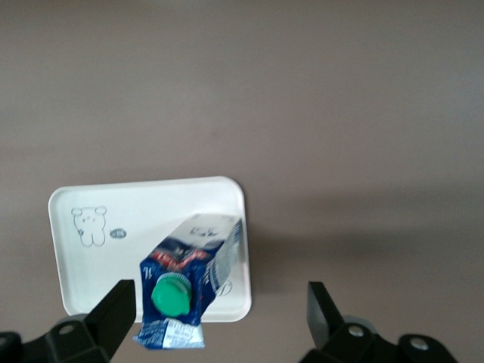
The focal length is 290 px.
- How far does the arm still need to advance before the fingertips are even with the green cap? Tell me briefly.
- The green cap is 72 mm ahead.
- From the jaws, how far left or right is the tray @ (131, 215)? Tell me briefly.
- My estimate is 159 mm left.
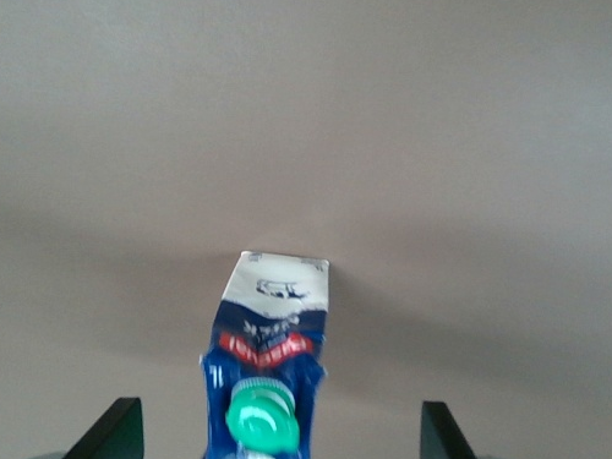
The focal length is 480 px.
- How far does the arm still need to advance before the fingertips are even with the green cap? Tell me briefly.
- The green cap is 51 mm ahead.
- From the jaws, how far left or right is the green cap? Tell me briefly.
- My estimate is 15 mm left.
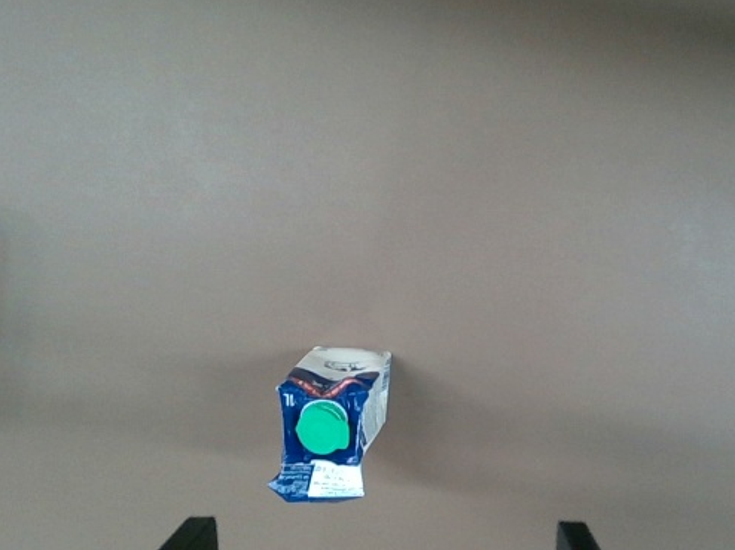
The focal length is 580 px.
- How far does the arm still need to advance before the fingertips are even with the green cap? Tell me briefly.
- The green cap is 202 mm ahead.
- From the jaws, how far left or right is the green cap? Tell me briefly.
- My estimate is 56 mm left.
